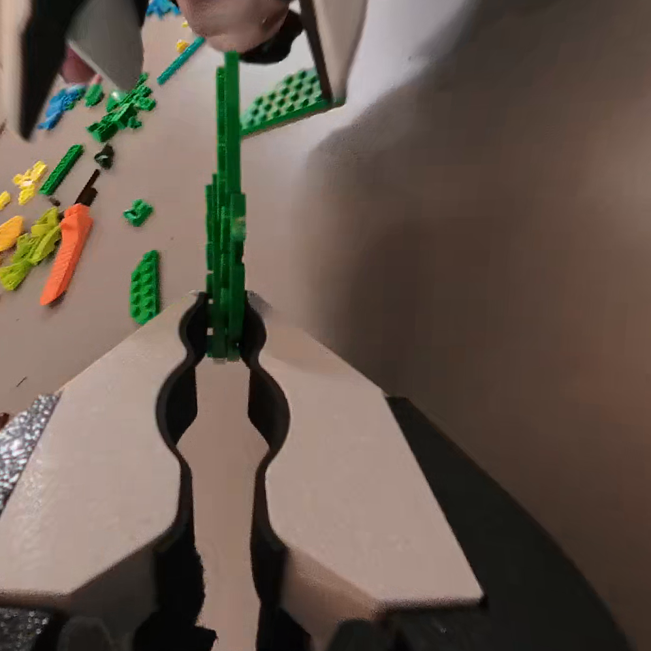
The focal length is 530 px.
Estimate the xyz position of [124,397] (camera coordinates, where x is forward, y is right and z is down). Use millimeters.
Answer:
(88, -37, 13)

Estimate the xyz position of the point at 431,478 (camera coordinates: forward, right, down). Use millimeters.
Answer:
(84, 14, 24)

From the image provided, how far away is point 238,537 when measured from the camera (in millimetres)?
153

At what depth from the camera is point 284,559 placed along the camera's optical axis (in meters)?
0.068

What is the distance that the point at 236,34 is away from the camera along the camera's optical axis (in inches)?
8.58

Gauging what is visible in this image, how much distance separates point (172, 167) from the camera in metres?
0.300

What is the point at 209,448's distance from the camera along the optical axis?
0.176m

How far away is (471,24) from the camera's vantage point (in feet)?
0.778

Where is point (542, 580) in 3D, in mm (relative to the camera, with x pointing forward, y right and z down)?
(71, 25, 32)

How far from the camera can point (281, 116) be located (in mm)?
265

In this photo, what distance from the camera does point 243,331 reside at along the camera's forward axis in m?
0.127

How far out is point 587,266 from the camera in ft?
0.513
